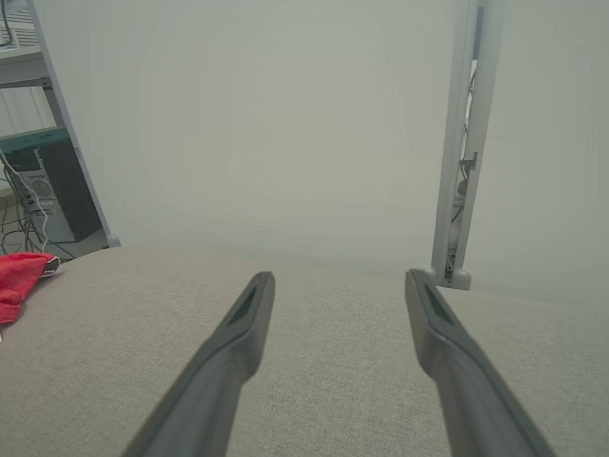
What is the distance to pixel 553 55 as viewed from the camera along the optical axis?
0.508m

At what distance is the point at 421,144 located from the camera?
2.104 feet

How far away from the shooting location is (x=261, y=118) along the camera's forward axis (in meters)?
0.751

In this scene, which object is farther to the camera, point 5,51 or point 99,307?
point 5,51

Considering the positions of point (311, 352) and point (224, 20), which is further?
point (224, 20)

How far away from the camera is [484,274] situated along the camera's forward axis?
693mm

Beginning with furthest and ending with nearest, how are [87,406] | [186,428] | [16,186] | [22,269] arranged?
[16,186] > [22,269] > [87,406] > [186,428]

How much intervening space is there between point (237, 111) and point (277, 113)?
9.7 cm

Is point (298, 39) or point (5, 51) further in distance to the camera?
point (5, 51)

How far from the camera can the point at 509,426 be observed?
0.173 feet

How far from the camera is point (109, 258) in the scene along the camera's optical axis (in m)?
0.623

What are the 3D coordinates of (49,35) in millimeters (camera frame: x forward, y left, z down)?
(867, 627, -476)

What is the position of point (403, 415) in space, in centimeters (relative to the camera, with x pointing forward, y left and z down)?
(25.2, -8.1, 15.4)

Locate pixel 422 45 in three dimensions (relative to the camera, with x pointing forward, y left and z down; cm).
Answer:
(58.0, -20.8, -32.5)

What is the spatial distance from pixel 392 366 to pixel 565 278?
56.0 cm

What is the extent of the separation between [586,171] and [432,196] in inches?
10.75

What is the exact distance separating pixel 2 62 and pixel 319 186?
1.025 metres

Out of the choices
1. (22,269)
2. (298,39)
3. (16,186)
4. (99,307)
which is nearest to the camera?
(99,307)

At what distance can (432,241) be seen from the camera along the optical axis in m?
0.709

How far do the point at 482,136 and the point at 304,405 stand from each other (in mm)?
571

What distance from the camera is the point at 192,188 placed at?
89.6 centimetres

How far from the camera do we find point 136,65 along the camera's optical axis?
32.06 inches

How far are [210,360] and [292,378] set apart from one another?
0.253 m
